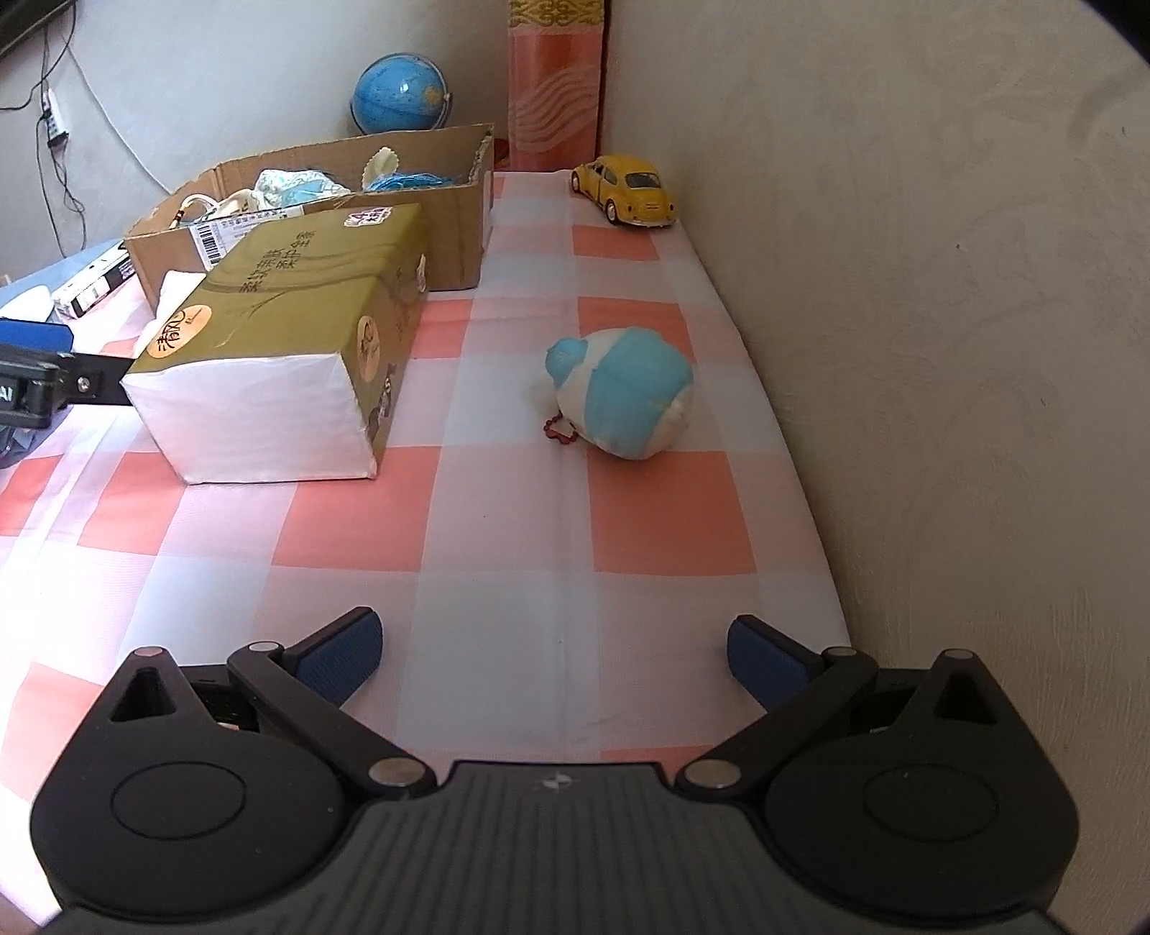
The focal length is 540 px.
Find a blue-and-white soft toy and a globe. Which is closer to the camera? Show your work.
Blue-and-white soft toy: at (624, 388), depth ≈ 17.2 cm
Globe: at (401, 92), depth ≈ 79.3 cm
Compare the depths: 17.2 < 79.3
Closer to the camera: blue-and-white soft toy
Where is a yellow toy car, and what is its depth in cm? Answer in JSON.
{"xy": [624, 186], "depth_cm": 33.2}
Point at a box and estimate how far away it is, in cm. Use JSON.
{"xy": [273, 375], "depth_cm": 14.9}
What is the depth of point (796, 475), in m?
0.199
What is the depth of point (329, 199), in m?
0.225
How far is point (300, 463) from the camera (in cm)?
17.9
